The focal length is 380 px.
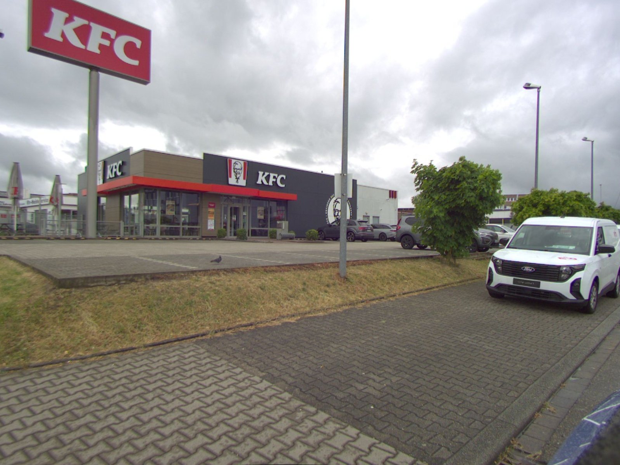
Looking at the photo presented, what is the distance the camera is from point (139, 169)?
23.1 meters

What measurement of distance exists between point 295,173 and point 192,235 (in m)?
10.5

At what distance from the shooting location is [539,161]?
17960 mm

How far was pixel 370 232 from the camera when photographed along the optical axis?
29285 millimetres

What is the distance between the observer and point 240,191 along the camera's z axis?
2665cm

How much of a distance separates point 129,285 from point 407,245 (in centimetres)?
1516

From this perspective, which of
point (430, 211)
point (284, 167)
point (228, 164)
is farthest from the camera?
point (284, 167)

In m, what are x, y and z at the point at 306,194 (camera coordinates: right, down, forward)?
(-0.35, -3.08, 32.67)

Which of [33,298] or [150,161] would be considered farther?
[150,161]

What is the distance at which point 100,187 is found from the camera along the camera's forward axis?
81.7 feet

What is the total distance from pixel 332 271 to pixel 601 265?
4968mm

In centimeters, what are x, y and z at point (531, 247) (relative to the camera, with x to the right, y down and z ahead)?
(452, 29, 819)

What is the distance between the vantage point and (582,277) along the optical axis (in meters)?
7.11

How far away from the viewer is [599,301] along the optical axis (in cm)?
845

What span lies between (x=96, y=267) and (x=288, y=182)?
24.8 meters

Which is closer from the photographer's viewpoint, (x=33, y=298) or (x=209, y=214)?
(x=33, y=298)

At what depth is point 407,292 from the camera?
27.5 ft

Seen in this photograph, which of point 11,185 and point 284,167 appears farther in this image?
point 284,167

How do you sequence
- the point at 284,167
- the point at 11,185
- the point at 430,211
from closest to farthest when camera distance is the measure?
1. the point at 430,211
2. the point at 11,185
3. the point at 284,167

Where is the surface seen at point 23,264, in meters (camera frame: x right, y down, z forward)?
(-5.18, 0.56, 6.66)

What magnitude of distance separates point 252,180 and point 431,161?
60.5ft

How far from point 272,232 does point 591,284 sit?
2265 cm

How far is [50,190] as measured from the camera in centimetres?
2576
